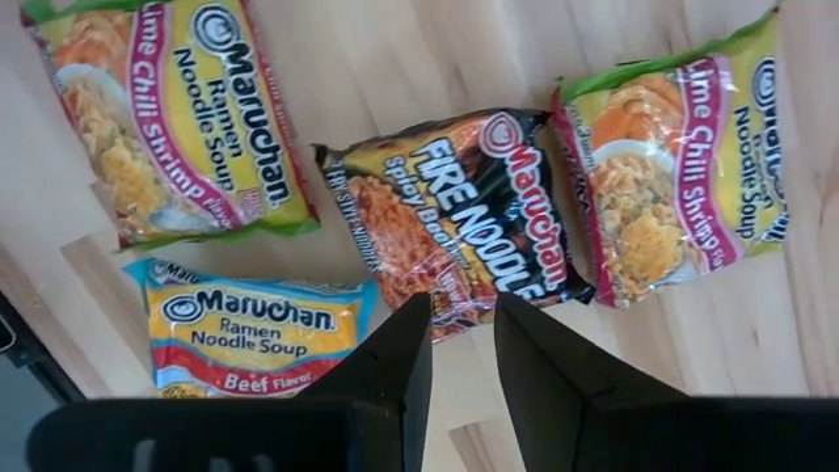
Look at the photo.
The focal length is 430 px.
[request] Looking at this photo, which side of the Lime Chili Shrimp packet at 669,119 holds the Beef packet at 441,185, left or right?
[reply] left
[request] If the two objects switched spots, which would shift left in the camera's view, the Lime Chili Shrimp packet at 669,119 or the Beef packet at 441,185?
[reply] the Lime Chili Shrimp packet
